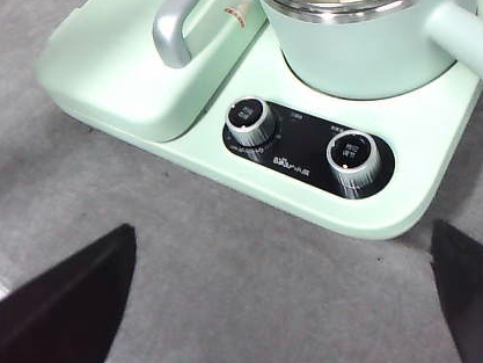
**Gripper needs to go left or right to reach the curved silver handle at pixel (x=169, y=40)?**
Left.

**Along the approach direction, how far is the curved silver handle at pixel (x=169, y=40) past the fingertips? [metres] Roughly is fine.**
0.27 m.

